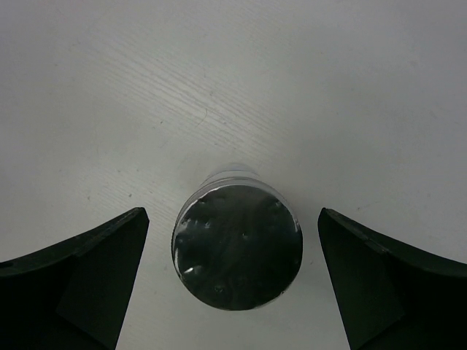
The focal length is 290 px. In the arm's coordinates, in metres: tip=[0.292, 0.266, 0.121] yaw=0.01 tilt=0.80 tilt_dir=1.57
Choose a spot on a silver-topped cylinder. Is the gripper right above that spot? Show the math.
Silver-topped cylinder: at (238, 247)
Where the gripper would land: (231, 214)
Offset right in the image ~ 0.003 m
Offset up in the image ~ -0.007 m
Image right, in the arm's axes = (cos(yaw), sin(yaw)) = (cos(0.01), sin(0.01)) = (1.000, 0.010)
Image up, in the arm's axes = (-sin(yaw), cos(yaw)) = (-0.010, 1.000)
Move = offset right * image right + offset up * image up = 0.003 * (1.000, 0.010) + (-0.007) * (-0.010, 1.000) = (0.003, -0.007) m
Goal = tip + move = (0.292, 0.266) + (0.003, -0.007) = (0.295, 0.259) m
Length of the move = sqrt(0.003**2 + (-0.007)**2) = 0.008 m
Lined up (within 0.02 m)? 0.008 < 0.02, so yes
